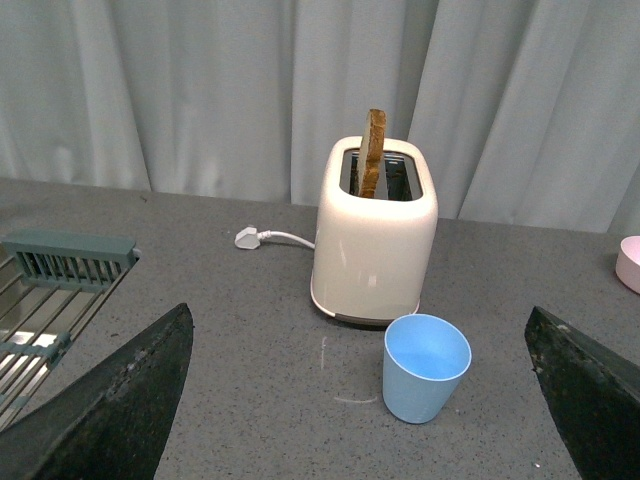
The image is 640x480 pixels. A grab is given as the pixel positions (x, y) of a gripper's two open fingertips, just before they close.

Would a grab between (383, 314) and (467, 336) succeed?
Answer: No

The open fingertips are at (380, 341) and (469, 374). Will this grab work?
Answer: Yes

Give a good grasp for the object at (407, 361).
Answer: [[376, 347], [469, 379]]

